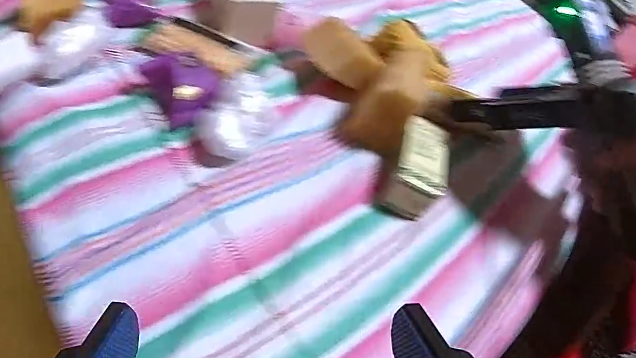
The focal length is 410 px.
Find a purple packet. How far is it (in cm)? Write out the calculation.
Pixel: (181, 83)
Opposite edges: (156, 100), (212, 70)
Apparent size = √((212 − 156)² + (100 − 70)²) = 64 px
Actual size ≈ 4.6 cm
Distance from the camera = focal length × actual size / apparent size = 410 × 4.6 / 64 = 29.5 cm
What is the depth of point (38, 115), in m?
0.263
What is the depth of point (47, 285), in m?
0.201
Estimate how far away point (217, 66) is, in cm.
30.5
